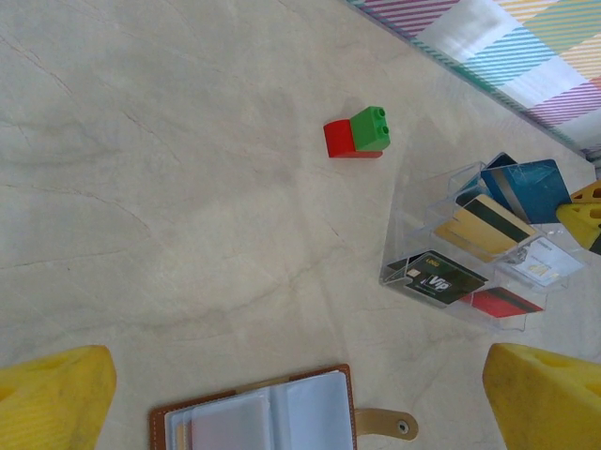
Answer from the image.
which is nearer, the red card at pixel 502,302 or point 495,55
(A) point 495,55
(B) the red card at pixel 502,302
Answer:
(B) the red card at pixel 502,302
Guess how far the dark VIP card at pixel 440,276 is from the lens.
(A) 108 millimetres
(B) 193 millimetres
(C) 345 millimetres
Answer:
(C) 345 millimetres
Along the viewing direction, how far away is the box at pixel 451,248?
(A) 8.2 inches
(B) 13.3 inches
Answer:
(B) 13.3 inches
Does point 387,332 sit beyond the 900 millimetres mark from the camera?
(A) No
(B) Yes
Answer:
(A) No
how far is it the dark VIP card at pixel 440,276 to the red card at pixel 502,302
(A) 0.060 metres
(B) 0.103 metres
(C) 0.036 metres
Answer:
(B) 0.103 metres
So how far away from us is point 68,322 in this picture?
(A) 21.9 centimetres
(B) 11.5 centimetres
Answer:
(A) 21.9 centimetres
